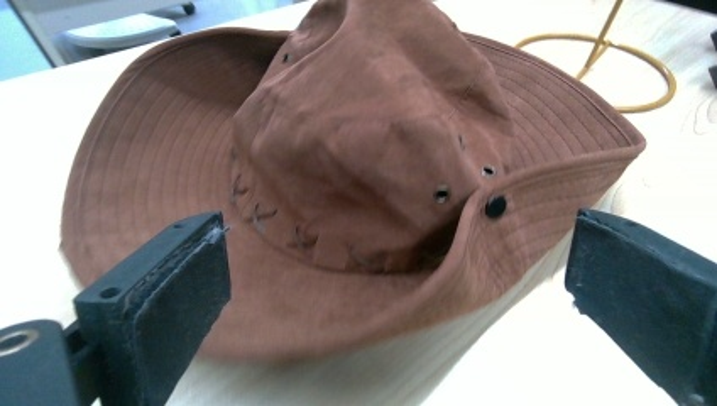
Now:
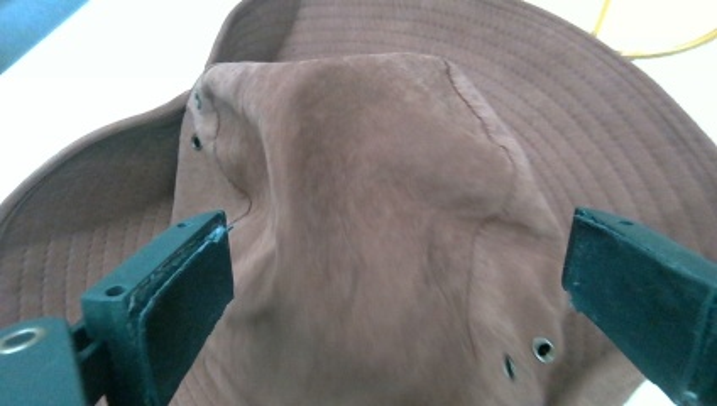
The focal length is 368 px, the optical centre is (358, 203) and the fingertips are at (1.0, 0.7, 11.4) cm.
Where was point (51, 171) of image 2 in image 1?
[187, 45]
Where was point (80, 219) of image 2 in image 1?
[189, 85]
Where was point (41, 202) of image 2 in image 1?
[176, 60]
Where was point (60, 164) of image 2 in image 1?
[193, 42]
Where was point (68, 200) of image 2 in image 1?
[189, 69]
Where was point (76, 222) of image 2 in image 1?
[186, 86]
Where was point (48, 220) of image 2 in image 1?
[173, 75]
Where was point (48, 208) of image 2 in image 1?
[177, 67]
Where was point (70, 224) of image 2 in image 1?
[182, 84]
